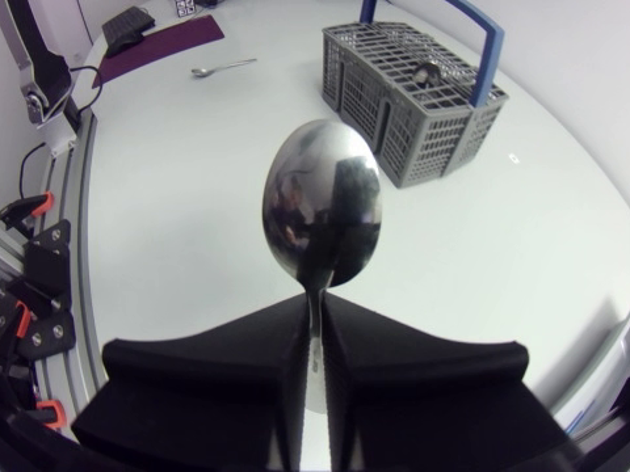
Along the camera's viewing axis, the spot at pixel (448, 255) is 0.303 m out.
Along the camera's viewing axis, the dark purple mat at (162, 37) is 0.604 m out.
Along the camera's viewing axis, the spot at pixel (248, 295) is 0.280 m out.
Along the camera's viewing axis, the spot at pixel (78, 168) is 0.326 m out.
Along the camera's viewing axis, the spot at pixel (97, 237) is 0.306 m out.
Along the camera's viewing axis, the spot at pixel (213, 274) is 0.290 m out.
